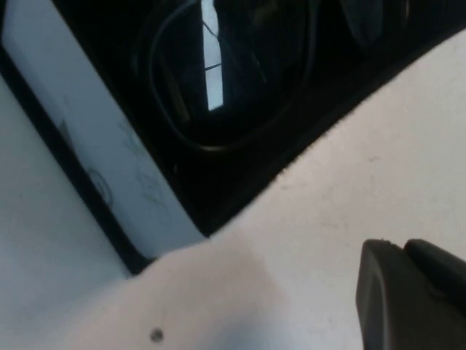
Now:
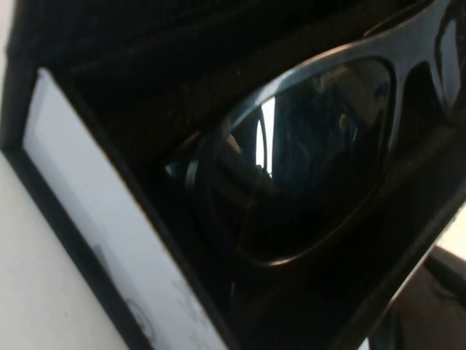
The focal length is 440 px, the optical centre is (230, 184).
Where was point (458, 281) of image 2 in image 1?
on the gripper
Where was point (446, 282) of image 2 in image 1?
on the gripper
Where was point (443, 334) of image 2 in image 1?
on the gripper
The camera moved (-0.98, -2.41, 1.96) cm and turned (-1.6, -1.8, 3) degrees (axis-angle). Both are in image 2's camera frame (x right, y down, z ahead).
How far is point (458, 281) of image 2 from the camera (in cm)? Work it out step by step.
Match in image 1: it moves with the camera, so can't triangulate
Estimated depth ~ 8.9 cm
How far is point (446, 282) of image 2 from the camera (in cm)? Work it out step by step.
Match in image 1: it moves with the camera, so can't triangulate
Estimated depth ~ 8.9 cm
